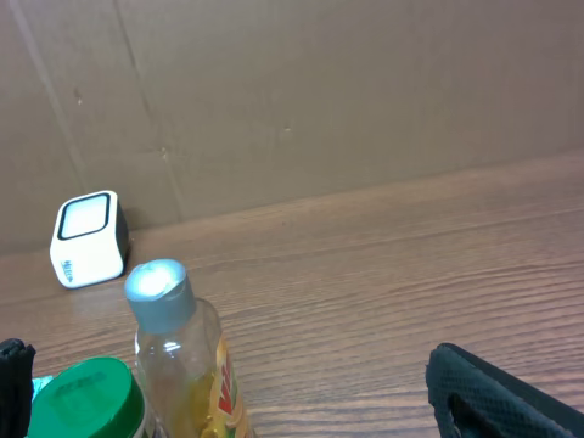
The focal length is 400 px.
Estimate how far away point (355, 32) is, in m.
0.522
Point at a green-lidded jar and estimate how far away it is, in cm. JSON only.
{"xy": [90, 405], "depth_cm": 23.3}
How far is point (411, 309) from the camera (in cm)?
36.0
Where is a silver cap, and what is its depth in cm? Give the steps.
Location: (158, 290)
Endpoints: (148, 262), (171, 331)
Size in pixels = sqrt((171 - 148)^2 + (331 - 262)^2) = 73 px
Physical size: about 3.5 cm
Depth = focal length * physical size / size in pixels = 400 * 3.5 / 73 = 19.2 cm
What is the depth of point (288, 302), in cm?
40.8
